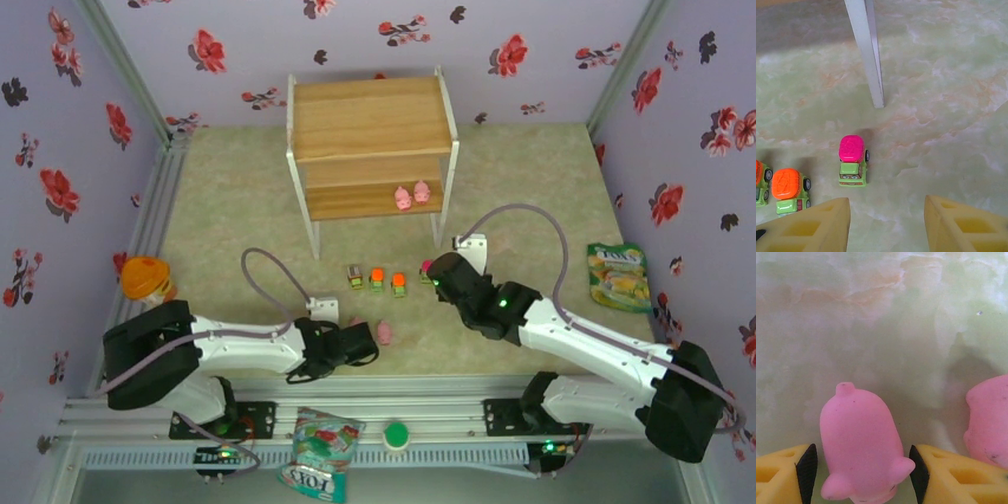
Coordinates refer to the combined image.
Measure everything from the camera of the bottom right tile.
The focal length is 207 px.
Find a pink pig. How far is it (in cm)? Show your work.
Pixel: (860, 451)
Endpoints: (822, 444), (901, 442)
Apparent span = sqrt((901 - 822)**2 + (444 - 442)**2) = 79 px
Physical span ~ 3.0 cm
Depth = focal length * physical span / apparent span = 207 * 3.0 / 79 = 7.9 cm
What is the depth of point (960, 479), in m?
0.070
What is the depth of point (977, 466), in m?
0.069
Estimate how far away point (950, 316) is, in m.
0.101
